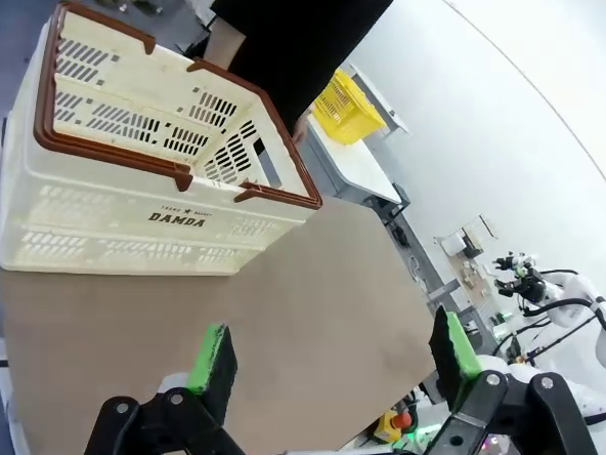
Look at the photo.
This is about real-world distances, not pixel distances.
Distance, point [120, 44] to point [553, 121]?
Taking depth into account, point [120, 44] and point [553, 121] are 458.4 cm apart.
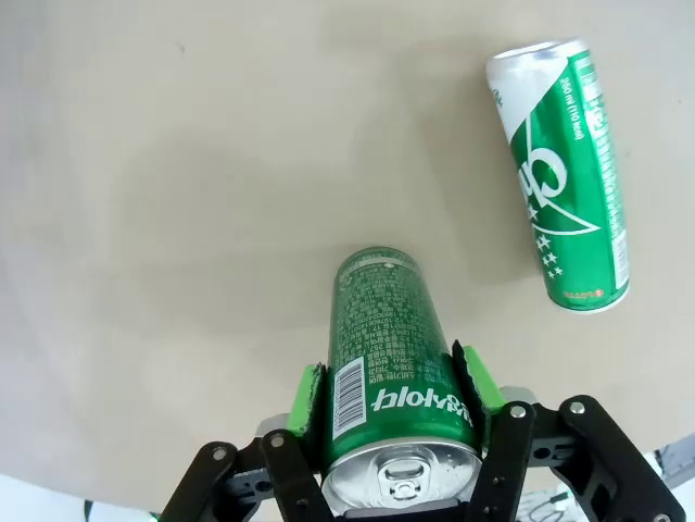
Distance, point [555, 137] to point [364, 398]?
Taking depth into account, point [555, 137] and point [364, 398] are 12.3 cm apart.
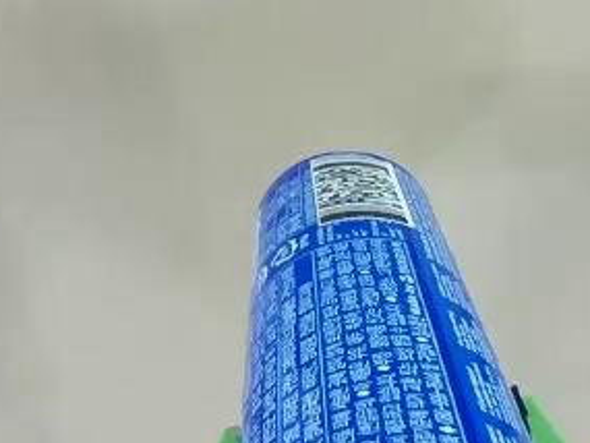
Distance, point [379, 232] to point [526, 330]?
Taking depth into account, point [379, 232] and point [526, 330] are 30.5 cm apart.
